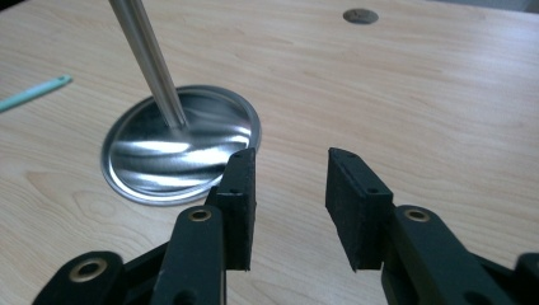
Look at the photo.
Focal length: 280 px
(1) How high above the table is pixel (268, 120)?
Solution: 0.0 centimetres
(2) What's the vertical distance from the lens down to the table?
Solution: 19.1 centimetres
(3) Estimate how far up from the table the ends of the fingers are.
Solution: 9.8 centimetres
